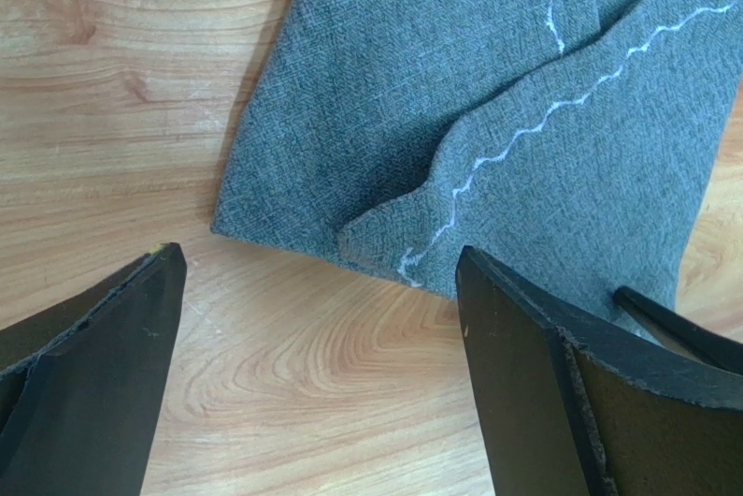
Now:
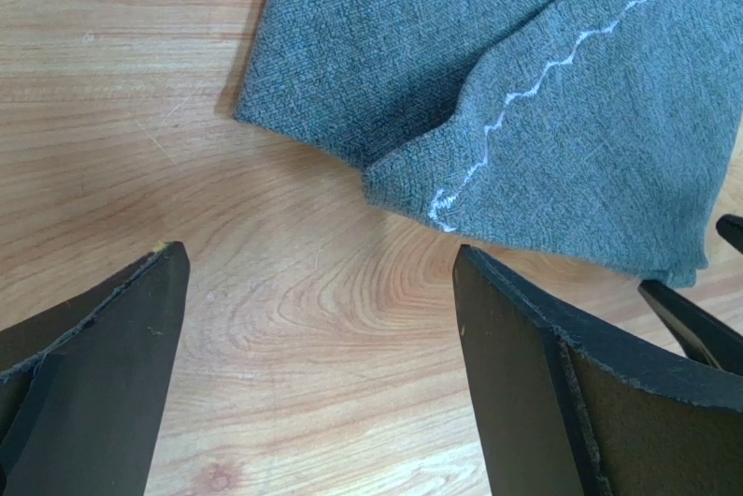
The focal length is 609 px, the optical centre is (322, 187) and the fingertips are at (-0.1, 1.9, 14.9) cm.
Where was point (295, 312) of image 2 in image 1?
[250, 380]
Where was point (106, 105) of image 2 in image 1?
[69, 205]
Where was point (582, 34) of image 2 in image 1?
[554, 104]
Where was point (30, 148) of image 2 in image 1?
out of view
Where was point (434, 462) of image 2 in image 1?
out of view
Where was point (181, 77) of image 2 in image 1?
[141, 176]
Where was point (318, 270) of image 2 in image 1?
[272, 342]
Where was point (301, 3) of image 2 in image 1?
[272, 125]
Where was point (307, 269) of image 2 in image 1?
[262, 342]
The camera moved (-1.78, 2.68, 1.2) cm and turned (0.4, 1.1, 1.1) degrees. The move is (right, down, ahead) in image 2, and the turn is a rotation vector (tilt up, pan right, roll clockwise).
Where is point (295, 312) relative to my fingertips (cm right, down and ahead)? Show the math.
Match in image 1: (250, 380)
Lens distortion: small
Corrected for the turn = (250, 380) rotated by (-0.4, -1.1, -1.1) degrees = (242, 387)
Parallax in y = 387 - 312 = 75 px
Pixels from centre = 387 - 187 = 200 px
Depth = (focal length * move down - pixels from centre * move ahead) / parallax = (609 * 2.68 - 200 * 1.2) / 75 = (1632.12 - 240) / 75 = 1392.12 / 75 = 18.6 cm
Right of the camera = (x - centre x) * depth / focal length = (295 - 322) * 18.6 / 609 = -0.8 cm
Down from the camera = (y - centre y) * depth / focal length = (312 - 187) * 18.6 / 609 = 3.8 cm
Offset = (right, down, depth) - fingertips = (-0.8, 3.8, 18.6) - (-0.1, 1.9, 14.9) = (-0.7, 1.9, 3.7) cm
Is that point where the fingertips would close? no
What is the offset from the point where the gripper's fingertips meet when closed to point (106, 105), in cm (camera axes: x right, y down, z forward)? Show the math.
Match in image 1: (69, 205)
Lens distortion: small
Corrected for the turn = (69, 205) rotated by (-0.4, -1.1, -1.1) degrees = (56, 214)
Parallax in y = 214 - 105 = 109 px
Pixels from centre = 214 - 187 = 27 px
Depth = (focal length * move down - pixels from centre * move ahead) / parallax = (609 * 2.68 - 27 * 1.2) / 109 = (1632.12 - 32.4) / 109 = 1599.72 / 109 = 14.7 cm
Right of the camera = (x - centre x) * depth / focal length = (106 - 322) * 14.7 / 609 = -5.2 cm
Down from the camera = (y - centre y) * depth / focal length = (105 - 187) * 14.7 / 609 = -2.0 cm
Offset = (right, down, depth) - fingertips = (-5.2, -2.0, 14.7) - (-0.1, 1.9, 14.9) = (-5.1, -3.9, -0.2) cm
Is that point where the fingertips would close? no
